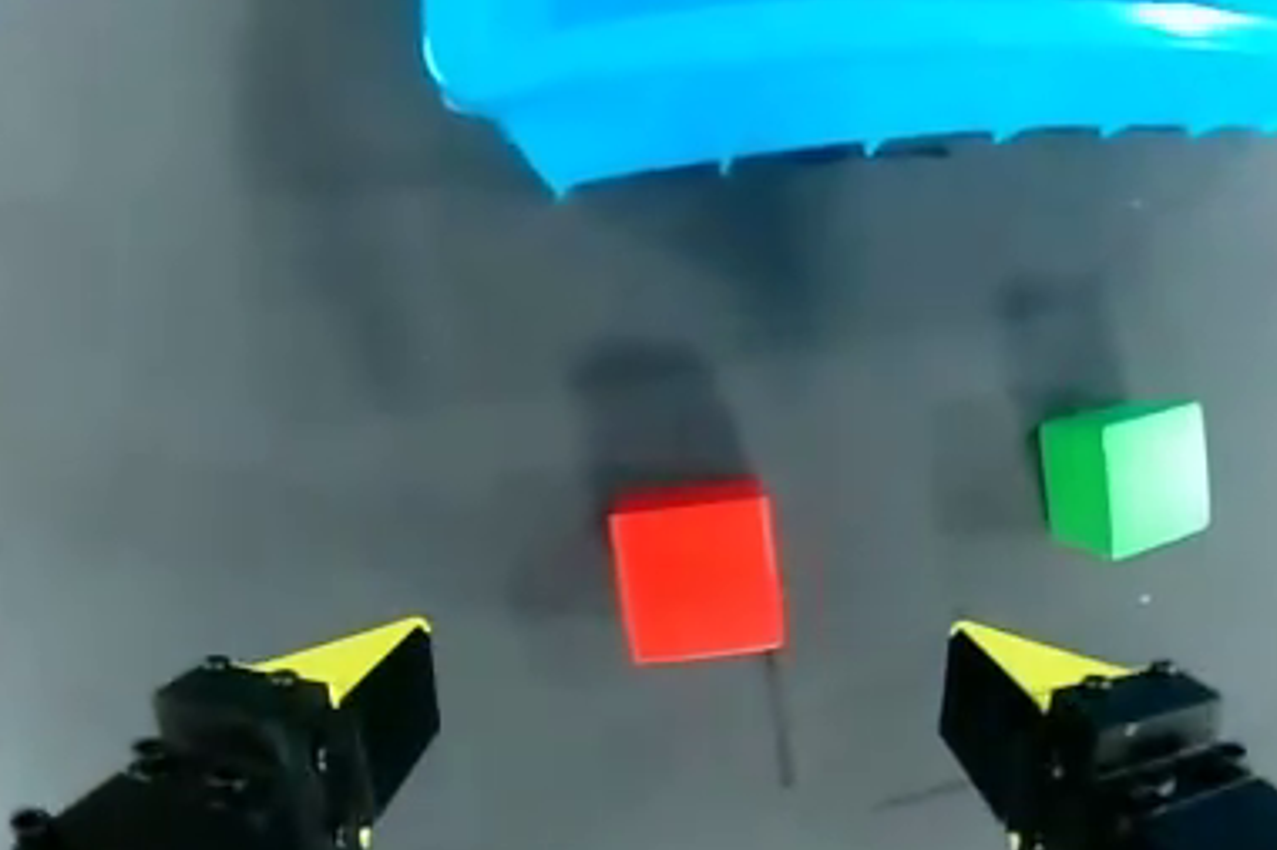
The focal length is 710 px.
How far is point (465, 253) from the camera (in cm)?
15.2
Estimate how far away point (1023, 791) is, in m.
0.067
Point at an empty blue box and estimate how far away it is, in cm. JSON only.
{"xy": [593, 58], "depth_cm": 8.5}
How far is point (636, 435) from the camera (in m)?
0.152
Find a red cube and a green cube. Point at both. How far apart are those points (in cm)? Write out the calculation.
Red cube: at (697, 572), depth: about 12.6 cm
Green cube: at (1124, 478), depth: about 12.4 cm
Offset in the image plane: about 8.9 cm
Depth offset = 12.6 - 12.4 = 0.2 cm
Straight-line distance = sqrt(offset in the image plane^2 + depth offset^2) = sqrt(8.9^2 + 0.2^2) = 8.9 cm
